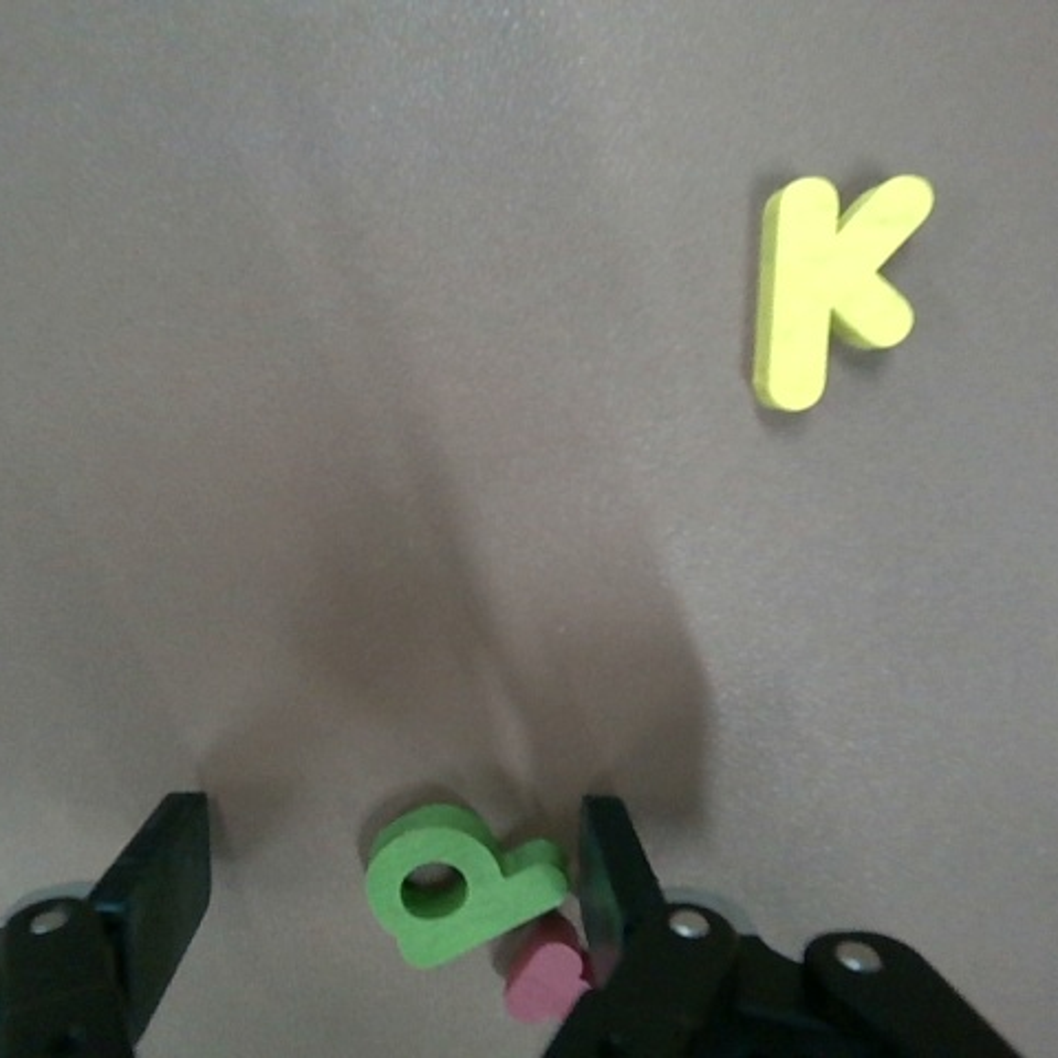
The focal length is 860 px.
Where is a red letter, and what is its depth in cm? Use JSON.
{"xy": [541, 970], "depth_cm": 14.5}
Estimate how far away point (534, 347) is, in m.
0.13
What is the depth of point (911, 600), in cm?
13.7
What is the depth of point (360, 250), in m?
0.13
